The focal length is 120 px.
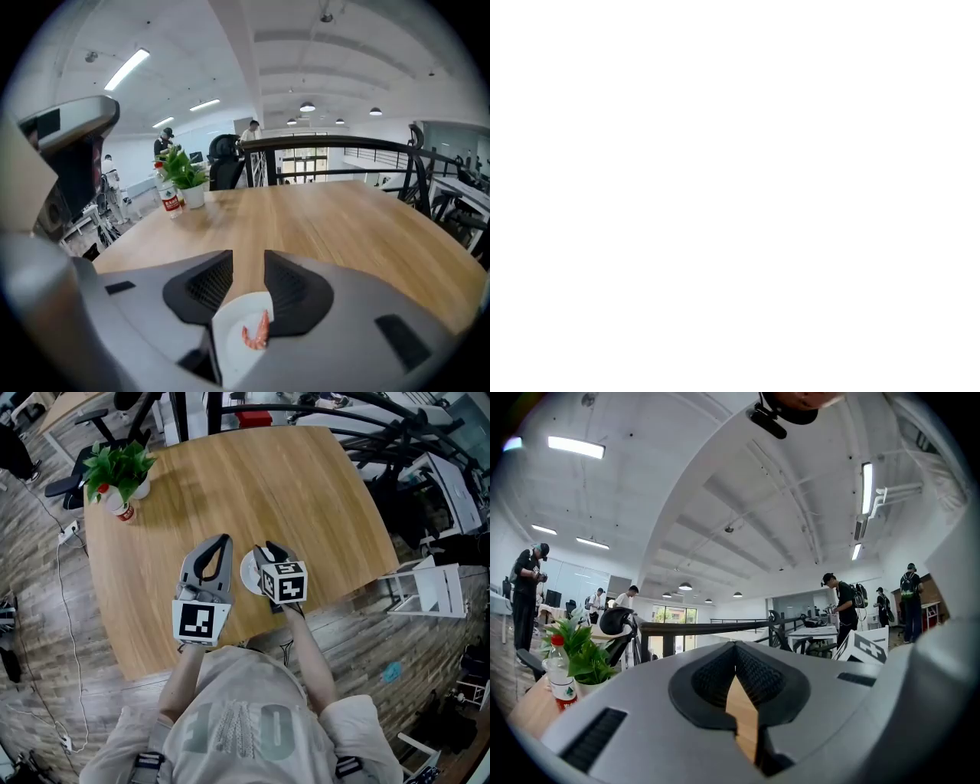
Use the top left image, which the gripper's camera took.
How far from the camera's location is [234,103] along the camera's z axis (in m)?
4.089

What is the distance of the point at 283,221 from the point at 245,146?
1.742 ft

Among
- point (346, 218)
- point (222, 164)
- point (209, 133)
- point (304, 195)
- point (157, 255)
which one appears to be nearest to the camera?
point (157, 255)

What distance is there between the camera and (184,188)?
45.2cm

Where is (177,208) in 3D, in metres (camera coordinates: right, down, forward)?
(-0.295, 0.058, 0.438)

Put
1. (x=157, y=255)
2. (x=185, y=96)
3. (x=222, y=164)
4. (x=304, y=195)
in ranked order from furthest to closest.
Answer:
(x=185, y=96)
(x=222, y=164)
(x=304, y=195)
(x=157, y=255)

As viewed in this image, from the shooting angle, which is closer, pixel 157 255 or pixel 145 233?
pixel 157 255

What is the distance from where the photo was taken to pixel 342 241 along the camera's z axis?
0.742 ft

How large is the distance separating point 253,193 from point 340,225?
16.02 inches

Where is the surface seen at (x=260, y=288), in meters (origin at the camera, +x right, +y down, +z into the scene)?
(0.021, 0.164, 0.171)

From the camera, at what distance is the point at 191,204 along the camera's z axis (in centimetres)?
49.1

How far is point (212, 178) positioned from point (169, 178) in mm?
340

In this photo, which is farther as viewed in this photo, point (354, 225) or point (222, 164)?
point (222, 164)

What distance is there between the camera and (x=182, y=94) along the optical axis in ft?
10.612

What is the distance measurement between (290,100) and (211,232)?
6611mm

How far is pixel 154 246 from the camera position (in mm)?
284

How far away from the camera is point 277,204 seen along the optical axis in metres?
0.450

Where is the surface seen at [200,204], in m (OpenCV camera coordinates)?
(-0.220, 0.046, 0.510)

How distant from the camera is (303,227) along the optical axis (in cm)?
30.4

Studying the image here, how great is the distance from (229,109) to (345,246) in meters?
5.596

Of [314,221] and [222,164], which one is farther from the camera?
[222,164]

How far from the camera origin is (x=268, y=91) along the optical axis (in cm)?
390.4

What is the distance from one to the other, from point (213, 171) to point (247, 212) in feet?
1.290
